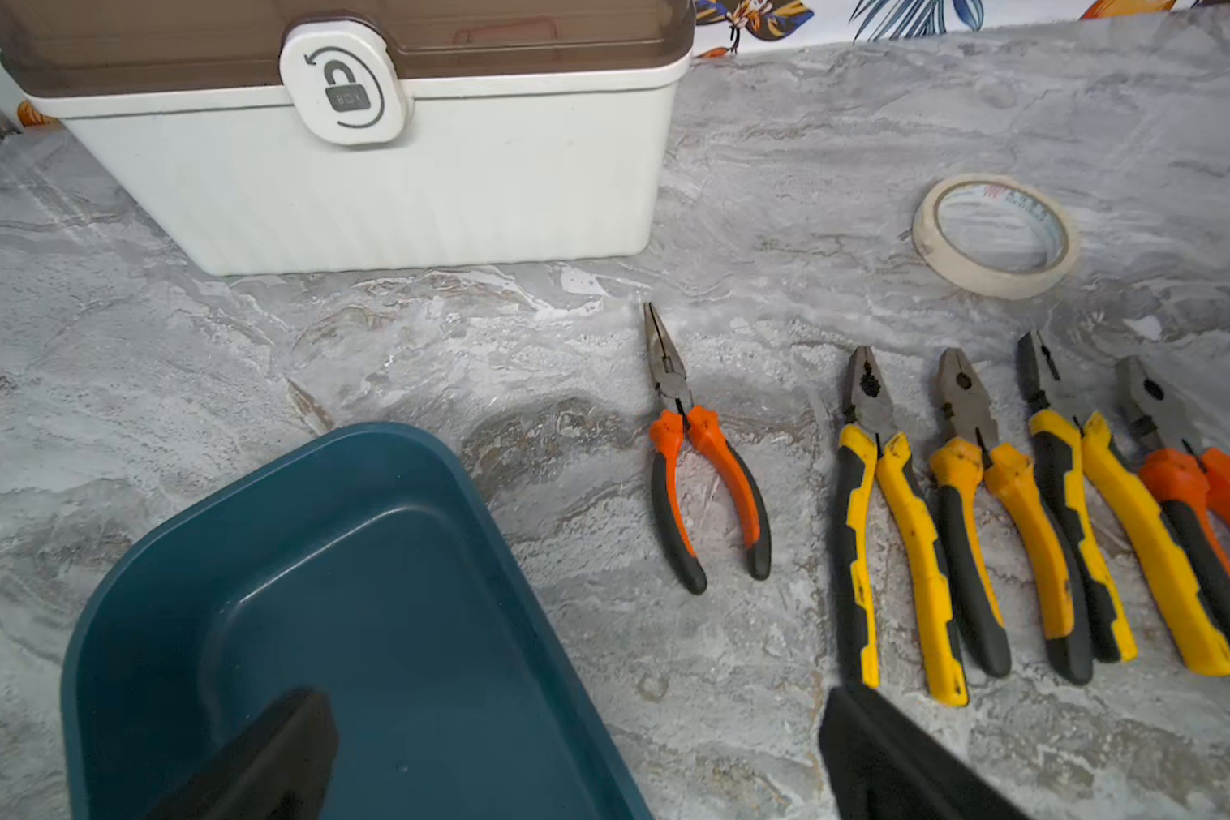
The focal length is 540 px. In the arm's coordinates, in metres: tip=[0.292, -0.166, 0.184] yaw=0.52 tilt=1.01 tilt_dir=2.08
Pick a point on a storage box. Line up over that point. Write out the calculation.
Storage box: at (402, 628)
Where the gripper would land: (577, 746)
Gap right in the image ≈ -0.086 m
Gap up in the image ≈ 0.048 m
Image right, in the arm's axes = (cos(yaw), sin(yaw)) = (cos(0.52), sin(0.52)) = (0.868, 0.497)
Image up, in the arm's axes = (-sin(yaw), cos(yaw)) = (-0.497, 0.868)
Move = gap right × image right + gap up × image up = -0.086 × (0.868, 0.497) + 0.048 × (-0.497, 0.868) = (-0.099, -0.001) m
Target = tip + move = (0.292, -0.166) + (-0.099, -0.001) = (0.193, -0.167) m
Distance to move = √((-0.099)² + (-0.001)²) = 0.099 m
Lined up before the move (within 0.02 m)? 0.099 ≥ 0.02, so no
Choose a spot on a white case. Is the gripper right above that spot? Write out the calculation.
White case: at (384, 174)
Where the gripper would land: (577, 746)
Gap right in the image ≈ -0.105 m
Gap up in the image ≈ 0.255 m
Image right, in the arm's axes = (cos(yaw), sin(yaw)) = (cos(0.52), sin(0.52)) = (0.868, 0.497)
Image up, in the arm's axes = (-sin(yaw), cos(yaw)) = (-0.497, 0.868)
Move = gap right × image right + gap up × image up = -0.105 × (0.868, 0.497) + 0.255 × (-0.497, 0.868) = (-0.218, 0.169) m
Target = tip + move = (0.292, -0.166) + (-0.218, 0.169) = (0.074, 0.003) m
Distance to move = √((-0.218)² + 0.169²) = 0.276 m
Lined up (within 0.02 m)? 0.276 ≥ 0.02, so no
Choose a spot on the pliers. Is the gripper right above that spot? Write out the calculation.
Pliers: at (968, 410)
Where the gripper would land: (577, 746)
Gap right in the image ≈ 0.215 m
Gap up in the image ≈ 0.148 m
Image right, in the arm's axes = (cos(yaw), sin(yaw)) = (cos(0.52), sin(0.52)) = (0.868, 0.497)
Image up, in the arm's axes = (-sin(yaw), cos(yaw)) = (-0.497, 0.868)
Move = gap right × image right + gap up × image up = 0.215 × (0.868, 0.497) + 0.148 × (-0.497, 0.868) = (0.113, 0.235) m
Target = tip + move = (0.292, -0.166) + (0.113, 0.235) = (0.405, 0.069) m
Distance to move = √(0.113² + 0.235²) = 0.261 m
Lined up (within 0.02 m)? 0.261 ≥ 0.02, so no
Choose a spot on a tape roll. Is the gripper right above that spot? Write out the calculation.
Tape roll: at (996, 237)
Where the gripper would land: (577, 746)
Gap right in the image ≈ 0.292 m
Gap up in the image ≈ 0.285 m
Image right, in the arm's axes = (cos(yaw), sin(yaw)) = (cos(0.52), sin(0.52)) = (0.868, 0.497)
Image up, in the arm's axes = (-sin(yaw), cos(yaw)) = (-0.497, 0.868)
Move = gap right × image right + gap up × image up = 0.292 × (0.868, 0.497) + 0.285 × (-0.497, 0.868) = (0.112, 0.393) m
Target = tip + move = (0.292, -0.166) + (0.112, 0.393) = (0.404, 0.227) m
Distance to move = √(0.112² + 0.393²) = 0.409 m
Lined up (within 0.02 m)? 0.409 ≥ 0.02, so no
